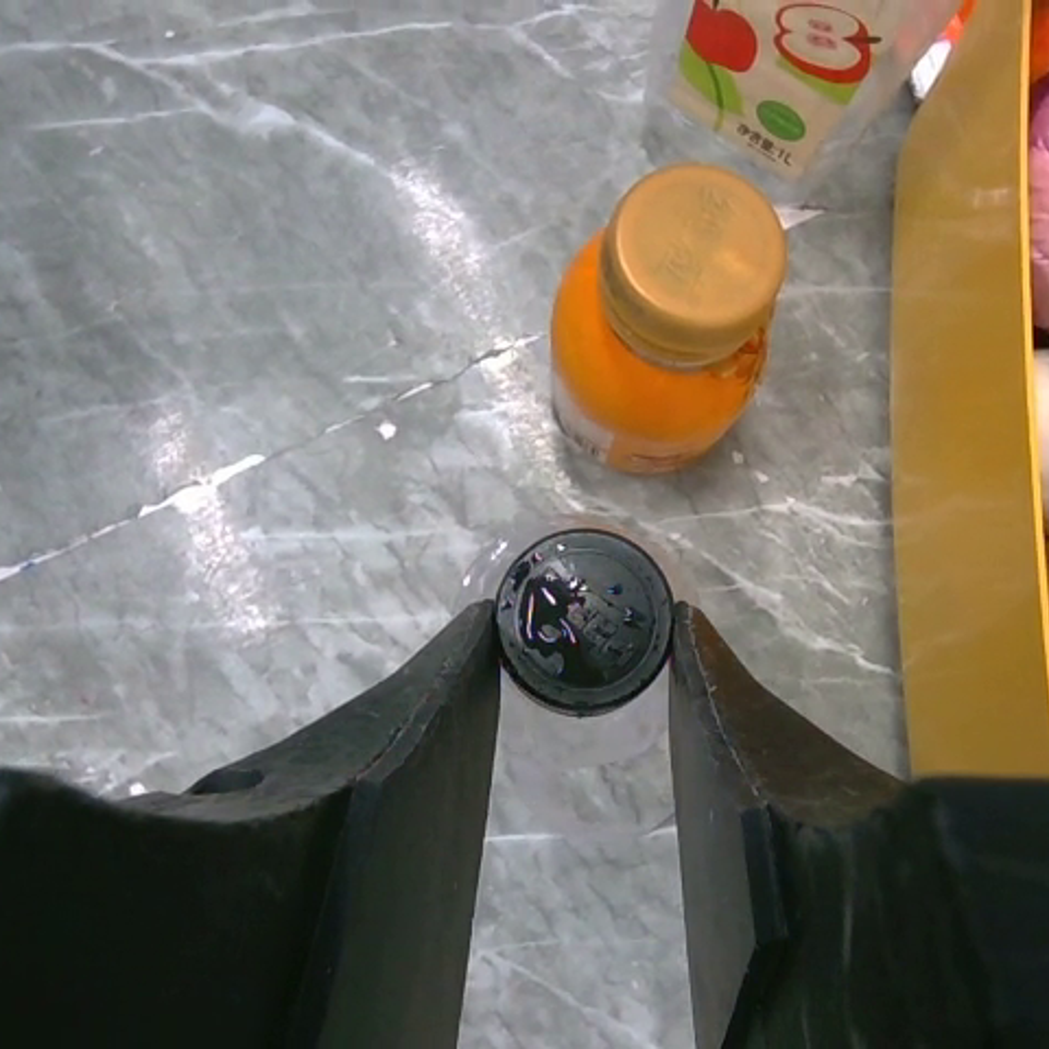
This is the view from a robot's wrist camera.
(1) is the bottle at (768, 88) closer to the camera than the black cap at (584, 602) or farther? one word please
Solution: Farther
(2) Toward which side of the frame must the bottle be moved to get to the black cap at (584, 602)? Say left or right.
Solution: Left
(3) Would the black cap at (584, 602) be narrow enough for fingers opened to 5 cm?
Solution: Yes
